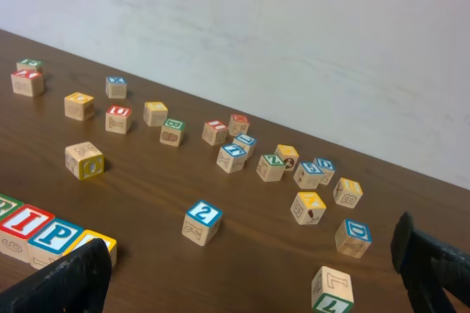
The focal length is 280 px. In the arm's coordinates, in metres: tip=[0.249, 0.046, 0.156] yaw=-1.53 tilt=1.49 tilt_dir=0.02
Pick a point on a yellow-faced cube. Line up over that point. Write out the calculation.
Yellow-faced cube: pixel (84, 157)
Where the gripper would land: below the image
Offset right in the image: about -0.155 m
Offset up in the image: about 0.207 m
Image right, in the arm's axes = (cos(yaw), sin(yaw)) = (cos(-1.53), sin(-1.53)) = (0.041, -0.999)
Image up, in the arm's axes = (-sin(yaw), cos(yaw)) = (0.999, 0.041)
Move = offset right * image right + offset up * image up = -0.155 * (0.041, -0.999) + 0.207 * (0.999, 0.041) = (0.200, 0.163) m
Target = tip + move = (0.249, 0.046) + (0.200, 0.163) = (0.449, 0.209) m
Length of the move = sqrt(0.200^2 + 0.163^2) = 0.258 m
Already lined up (within 0.02 m)? 0.258 >= 0.02, so no
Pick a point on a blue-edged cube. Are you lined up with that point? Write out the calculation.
Blue-edged cube: pixel (353, 237)
Where the gripper would land: below the image
Offset right in the image: about 0.165 m
Offset up in the image: about 0.174 m
Image right, in the arm's axes = (cos(yaw), sin(yaw)) = (cos(-1.53), sin(-1.53)) = (0.041, -0.999)
Image up, in the arm's axes = (-sin(yaw), cos(yaw)) = (0.999, 0.041)
Move = offset right * image right + offset up * image up = 0.165 * (0.041, -0.999) + 0.174 * (0.999, 0.041) = (0.181, -0.158) m
Target = tip + move = (0.249, 0.046) + (0.181, -0.158) = (0.430, -0.112) m
Length of the move = sqrt(0.181^2 + (-0.158)^2) = 0.240 m
Lined up (within 0.02 m)? 0.240 >= 0.02, so no
